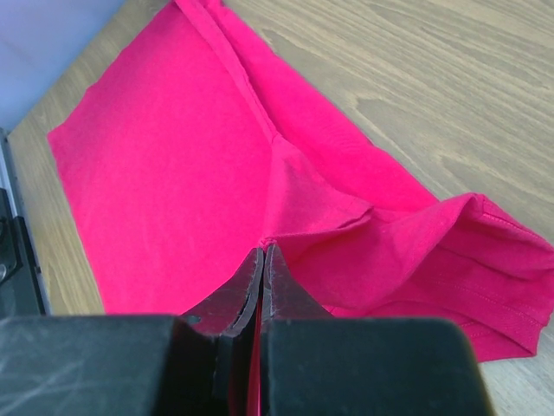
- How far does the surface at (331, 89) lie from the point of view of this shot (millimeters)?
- approx. 372 millimeters
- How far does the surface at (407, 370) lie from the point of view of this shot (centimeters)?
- approx. 3.1 centimeters
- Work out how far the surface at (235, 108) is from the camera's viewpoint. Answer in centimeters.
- approx. 42.1 centimeters
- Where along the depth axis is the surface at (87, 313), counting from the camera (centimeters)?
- approx. 42.7 centimeters
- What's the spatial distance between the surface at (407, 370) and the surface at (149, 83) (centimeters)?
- approx. 56.9 centimeters
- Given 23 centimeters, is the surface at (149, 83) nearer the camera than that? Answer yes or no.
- no
